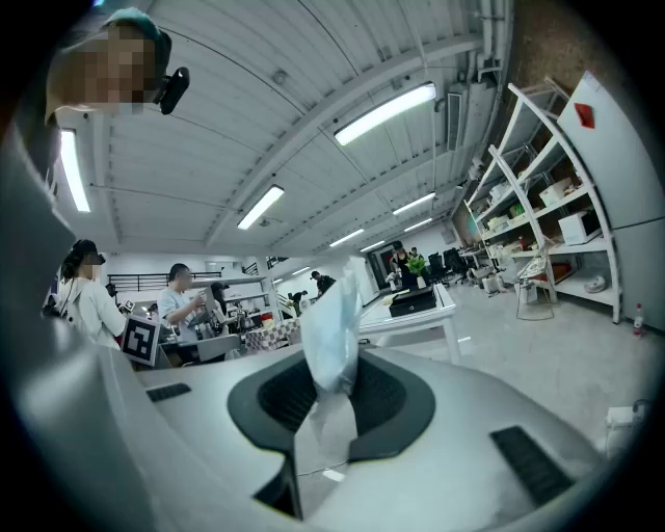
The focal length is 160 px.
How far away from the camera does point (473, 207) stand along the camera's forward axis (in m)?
2.92

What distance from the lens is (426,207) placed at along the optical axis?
4.86 meters

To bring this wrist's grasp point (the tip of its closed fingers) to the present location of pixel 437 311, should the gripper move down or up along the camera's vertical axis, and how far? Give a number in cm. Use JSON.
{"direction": "down", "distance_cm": 17.3}

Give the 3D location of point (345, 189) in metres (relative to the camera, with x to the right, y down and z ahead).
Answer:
(0.287, -1.587, 3.238)

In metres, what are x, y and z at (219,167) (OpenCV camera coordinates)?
(-1.586, -1.331, 1.728)

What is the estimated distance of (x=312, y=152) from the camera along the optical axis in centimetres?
204.9

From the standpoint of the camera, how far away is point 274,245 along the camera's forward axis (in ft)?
16.08

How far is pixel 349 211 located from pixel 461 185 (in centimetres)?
295.1

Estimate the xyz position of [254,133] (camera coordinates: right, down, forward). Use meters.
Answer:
(-0.952, -1.567, 1.469)

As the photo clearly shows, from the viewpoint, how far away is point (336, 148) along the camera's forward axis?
208.8 cm

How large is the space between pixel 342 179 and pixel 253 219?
186.9 centimetres

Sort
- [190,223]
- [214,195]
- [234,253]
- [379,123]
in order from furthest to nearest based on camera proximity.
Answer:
[234,253]
[190,223]
[214,195]
[379,123]

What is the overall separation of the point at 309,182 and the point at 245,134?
141.0 centimetres

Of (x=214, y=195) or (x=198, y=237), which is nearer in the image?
(x=214, y=195)

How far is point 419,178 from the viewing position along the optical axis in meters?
3.43

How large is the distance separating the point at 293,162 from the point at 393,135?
1.67 m

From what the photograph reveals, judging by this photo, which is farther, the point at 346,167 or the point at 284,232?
the point at 284,232

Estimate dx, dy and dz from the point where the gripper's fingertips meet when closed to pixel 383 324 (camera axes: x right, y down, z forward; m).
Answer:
(0.274, 0.271, 0.651)

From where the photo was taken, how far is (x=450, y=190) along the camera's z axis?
13.488 ft

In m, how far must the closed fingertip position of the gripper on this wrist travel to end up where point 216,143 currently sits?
2.42

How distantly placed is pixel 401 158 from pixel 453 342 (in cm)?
325.3

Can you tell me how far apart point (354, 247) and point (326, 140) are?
13.169ft

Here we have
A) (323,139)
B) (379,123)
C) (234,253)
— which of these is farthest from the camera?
(234,253)

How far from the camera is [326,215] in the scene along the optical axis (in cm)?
380.8

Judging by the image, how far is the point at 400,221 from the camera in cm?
533.4

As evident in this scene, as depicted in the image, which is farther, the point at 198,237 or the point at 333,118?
the point at 198,237

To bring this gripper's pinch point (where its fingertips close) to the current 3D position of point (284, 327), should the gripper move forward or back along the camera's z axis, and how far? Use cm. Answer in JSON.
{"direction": "forward", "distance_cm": 216.1}
